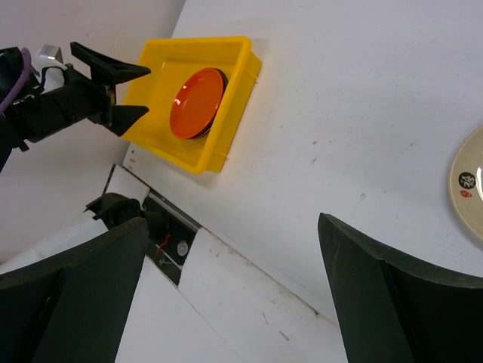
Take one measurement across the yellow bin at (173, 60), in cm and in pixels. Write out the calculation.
Real size ≈ 23.8 cm
Edge pixels: (164, 157), (210, 38)
Size in the image = sqrt((210 - 164)^2 + (157 - 38)^2) = 128 px
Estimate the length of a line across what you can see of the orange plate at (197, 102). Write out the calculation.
Real size ≈ 14.9 cm
Edge pixels: (181, 138), (211, 68)
Size in the image = sqrt((211 - 181)^2 + (138 - 68)^2) = 76 px
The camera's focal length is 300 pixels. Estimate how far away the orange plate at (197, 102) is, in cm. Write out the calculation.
Distance from the camera = focal length * real size / size in the image = 300 * 14.9 / 76 = 58.8 cm
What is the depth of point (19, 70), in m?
0.381
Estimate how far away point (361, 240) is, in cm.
10.4
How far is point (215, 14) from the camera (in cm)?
66.1
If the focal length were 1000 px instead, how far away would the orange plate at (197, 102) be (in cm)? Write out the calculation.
Distance from the camera = focal length * real size / size in the image = 1000 * 14.9 / 76 = 196.1 cm
